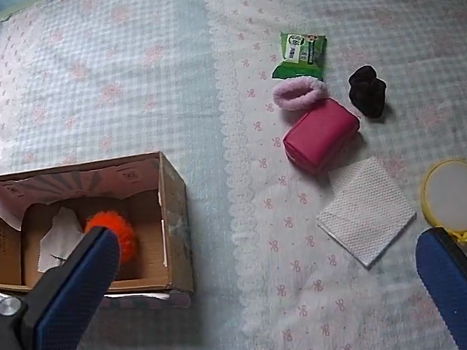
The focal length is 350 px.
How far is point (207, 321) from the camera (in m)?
0.400
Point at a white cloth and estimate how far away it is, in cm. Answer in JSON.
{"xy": [61, 231], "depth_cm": 46.6}
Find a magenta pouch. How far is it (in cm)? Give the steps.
Pixel: (320, 137)
Edge pixels: (299, 118), (337, 151)
Span in pixels = sqrt((337 - 299)**2 + (151 - 118)**2) = 50 px
True span ~ 7.0 cm
Distance = focal length * true span / span in pixels = 350 * 7.0 / 50 = 49.0 cm
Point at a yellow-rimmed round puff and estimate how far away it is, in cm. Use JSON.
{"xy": [455, 200], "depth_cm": 42.0}
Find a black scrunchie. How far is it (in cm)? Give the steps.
Pixel: (368, 90)
Edge pixels: (352, 73), (383, 111)
Span in pixels = sqrt((383 - 352)**2 + (111 - 73)**2) = 49 px
True span ~ 7.2 cm
Distance = focal length * true span / span in pixels = 350 * 7.2 / 49 = 51.4 cm
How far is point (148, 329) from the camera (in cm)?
39.7
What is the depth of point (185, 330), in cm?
39.5
